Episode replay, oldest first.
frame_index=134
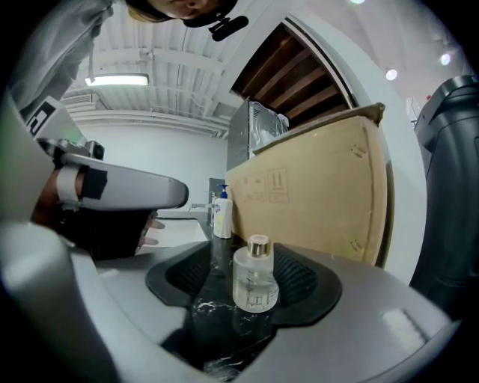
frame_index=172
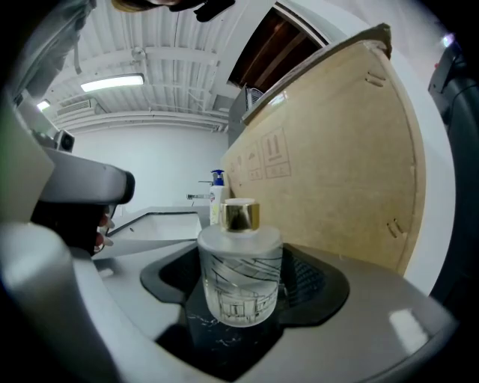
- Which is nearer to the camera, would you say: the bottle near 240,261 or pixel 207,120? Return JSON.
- {"result": "bottle near 240,261"}
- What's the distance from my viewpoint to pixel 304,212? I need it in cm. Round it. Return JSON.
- {"result_cm": 13}
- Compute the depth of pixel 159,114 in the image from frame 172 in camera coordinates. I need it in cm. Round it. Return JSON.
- {"result_cm": 171}
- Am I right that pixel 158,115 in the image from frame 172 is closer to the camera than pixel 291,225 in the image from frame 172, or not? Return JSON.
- {"result": false}
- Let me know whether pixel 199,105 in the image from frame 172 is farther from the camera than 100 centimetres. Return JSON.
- {"result": true}
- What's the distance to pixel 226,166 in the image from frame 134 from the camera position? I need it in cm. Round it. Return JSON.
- {"result_cm": 287}
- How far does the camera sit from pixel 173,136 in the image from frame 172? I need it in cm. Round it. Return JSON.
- {"result_cm": 223}
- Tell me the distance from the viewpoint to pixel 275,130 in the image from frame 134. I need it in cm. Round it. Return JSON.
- {"result_cm": 105}
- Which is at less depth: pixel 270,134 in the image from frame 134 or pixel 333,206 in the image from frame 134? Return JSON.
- {"result": "pixel 333,206 in the image from frame 134"}
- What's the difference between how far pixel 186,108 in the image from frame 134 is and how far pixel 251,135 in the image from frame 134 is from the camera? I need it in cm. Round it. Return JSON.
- {"result_cm": 111}
